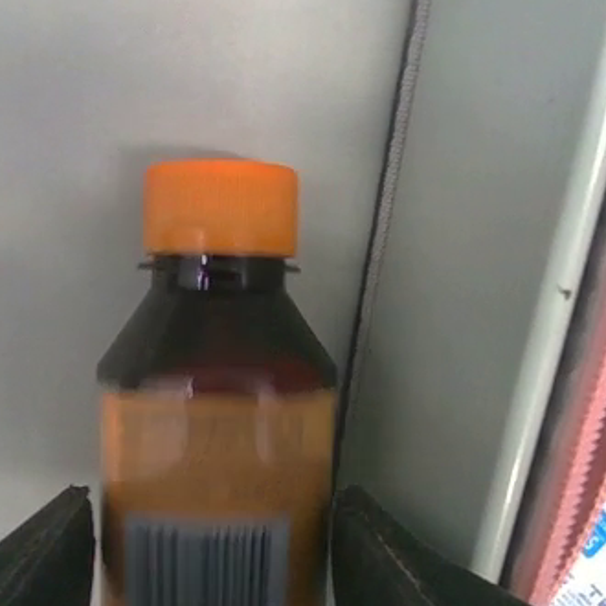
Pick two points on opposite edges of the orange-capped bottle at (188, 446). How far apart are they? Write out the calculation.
True span ≈ 3.8 cm
Endpoints: (101, 446), (331, 446)
Span in the image = 331 - 101 = 230 px
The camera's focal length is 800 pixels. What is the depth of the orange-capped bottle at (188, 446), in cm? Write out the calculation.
Depth = focal length * true span / span in the image = 800 * 3.8 / 230 = 13.2 cm
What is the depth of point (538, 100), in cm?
11.6
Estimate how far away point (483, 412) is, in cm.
12.3
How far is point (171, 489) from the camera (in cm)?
12.6
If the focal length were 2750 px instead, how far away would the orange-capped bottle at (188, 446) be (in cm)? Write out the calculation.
Depth = focal length * true span / span in the image = 2750 * 3.8 / 230 = 45.4 cm
